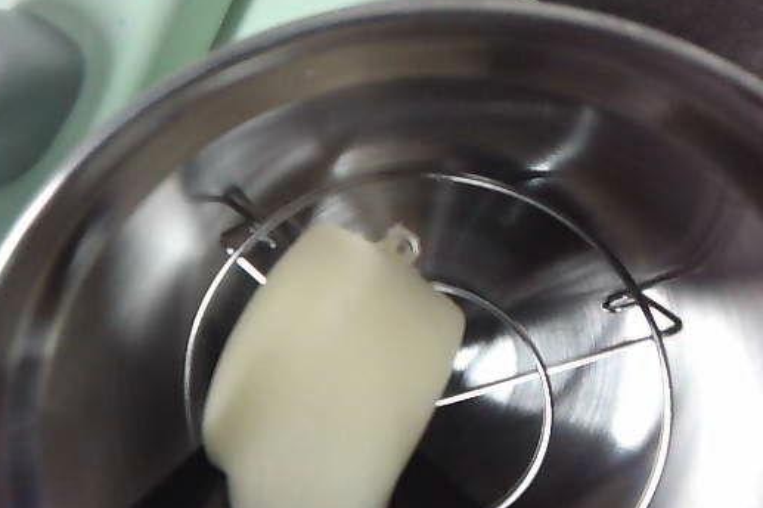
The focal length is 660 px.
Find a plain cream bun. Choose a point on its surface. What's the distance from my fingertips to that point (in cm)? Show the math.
Where the fingertips would meet: pixel (307, 445), depth ≈ 12.3 cm
Plain cream bun: pixel (326, 406), depth ≈ 10.5 cm
Forward = object depth − fingertip depth = 10.5 − 12.3 = -1.8 cm
Right of the fingertips ≈ 0.3 cm
Down from the fingertips ≈ -1.1 cm
Straight-line distance = √(forward² + right² + down²) = √((-1.8)² + 0.3² + (-1.1)²) = 2.1 cm
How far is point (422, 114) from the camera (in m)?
0.136
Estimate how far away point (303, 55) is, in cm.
10.1
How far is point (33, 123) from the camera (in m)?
0.130
